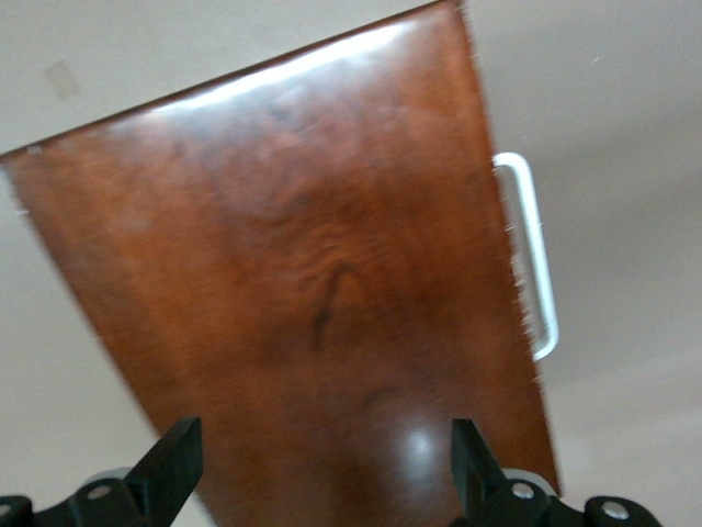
Measured sideways from the fingers, the position of the handle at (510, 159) is 17.0 cm right.
The gripper's remaining advance to be level with the handle is 28.5 cm.
The TCP, moving up or down in the tool frame to center on the handle, needs to go 14.9 cm up.
